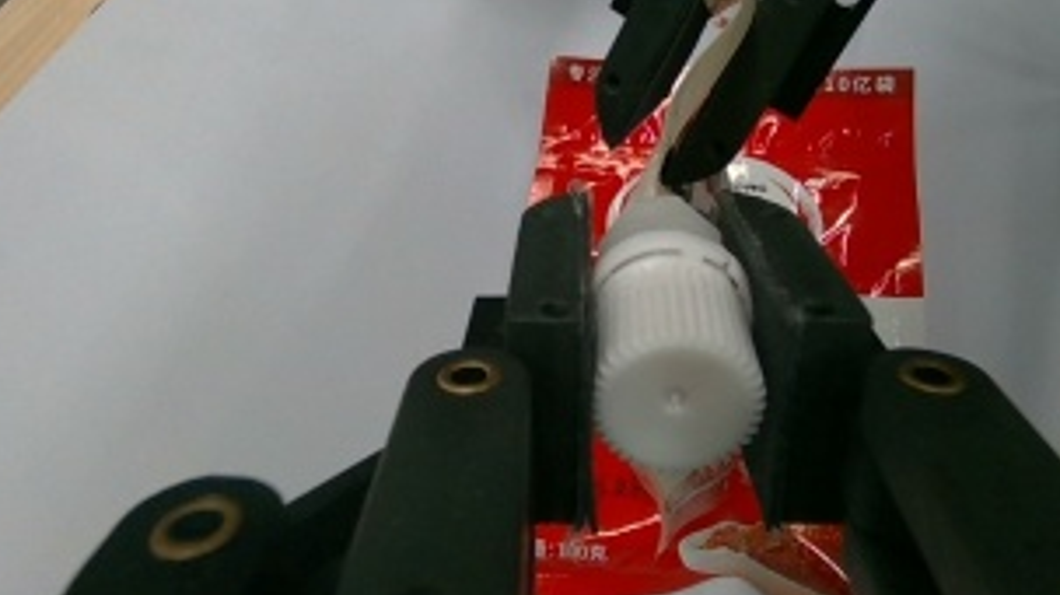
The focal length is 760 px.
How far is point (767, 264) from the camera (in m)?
0.084
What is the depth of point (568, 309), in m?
0.076
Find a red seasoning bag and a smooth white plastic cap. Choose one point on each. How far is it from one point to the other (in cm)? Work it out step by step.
Red seasoning bag: pixel (823, 162), depth ≈ 31.3 cm
Smooth white plastic cap: pixel (680, 379), depth ≈ 7.6 cm
Difference across the image ≈ 10.0 cm
Depth difference = 31.3 - 7.6 = 23.7 cm
Straight-line distance = √(difference across the image² + depth difference²) = √(10.0² + 23.7²) = 25.7 cm
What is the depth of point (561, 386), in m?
0.074
